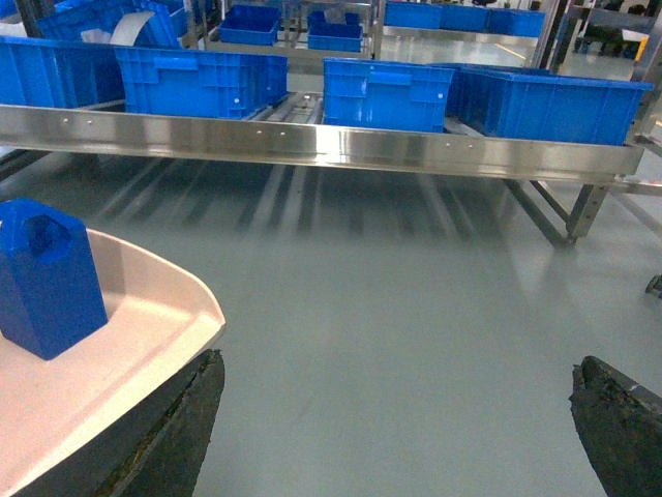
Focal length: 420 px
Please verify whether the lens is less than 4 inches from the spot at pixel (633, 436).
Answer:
Yes.
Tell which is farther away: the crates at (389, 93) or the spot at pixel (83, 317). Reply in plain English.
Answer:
Out of the crates at (389, 93) and the spot at pixel (83, 317), the one further from the camera is the crates at (389, 93).
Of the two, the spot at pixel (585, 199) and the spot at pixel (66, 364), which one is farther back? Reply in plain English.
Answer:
Of the pair the spot at pixel (585, 199) and the spot at pixel (66, 364), the one farther out is the spot at pixel (585, 199).
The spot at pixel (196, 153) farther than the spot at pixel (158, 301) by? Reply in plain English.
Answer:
The depth of the spot at pixel (196, 153) exceeds that of the spot at pixel (158, 301) by 32 inches.
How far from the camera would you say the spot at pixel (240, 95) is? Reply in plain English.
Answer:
The distance between the lens and the spot at pixel (240, 95) is 43 inches.
